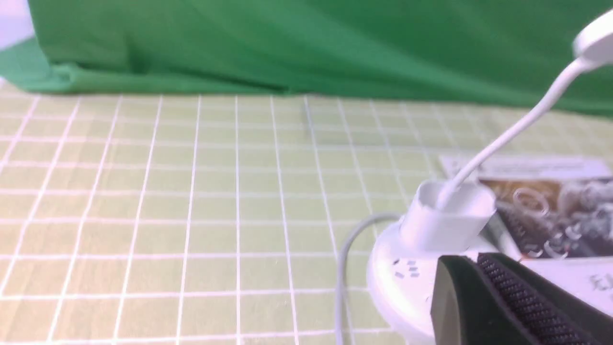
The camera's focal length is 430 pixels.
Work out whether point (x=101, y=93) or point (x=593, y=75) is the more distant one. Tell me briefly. Looking at point (x=101, y=93) and point (x=593, y=75), the one further back is point (x=593, y=75).
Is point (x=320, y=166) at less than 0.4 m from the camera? no
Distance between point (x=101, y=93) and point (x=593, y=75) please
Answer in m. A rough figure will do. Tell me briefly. The vector from point (x=101, y=93) to point (x=593, y=75) has a length of 0.71 m.
